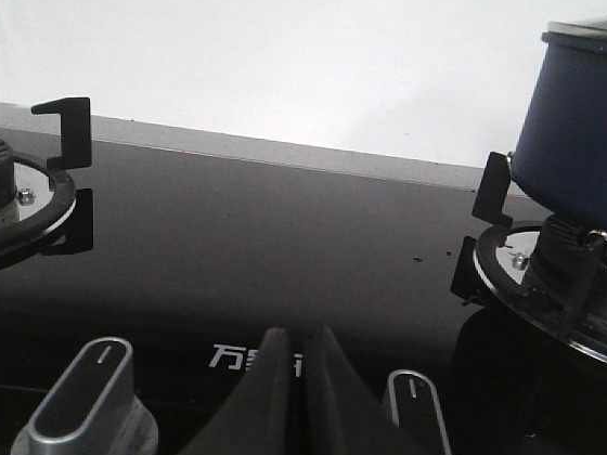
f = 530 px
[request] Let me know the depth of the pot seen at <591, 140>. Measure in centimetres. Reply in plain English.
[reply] Somewhere near 25.3 centimeters.
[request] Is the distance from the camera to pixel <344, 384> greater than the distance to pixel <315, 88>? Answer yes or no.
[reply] no
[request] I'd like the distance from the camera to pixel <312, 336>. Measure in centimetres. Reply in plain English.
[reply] The camera is 10.9 centimeters from pixel <312, 336>.
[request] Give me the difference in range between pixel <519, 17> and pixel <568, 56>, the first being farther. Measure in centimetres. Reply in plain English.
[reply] Something like 25.1 centimeters.
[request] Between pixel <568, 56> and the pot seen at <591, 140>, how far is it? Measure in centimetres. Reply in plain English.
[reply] ~4.3 centimeters
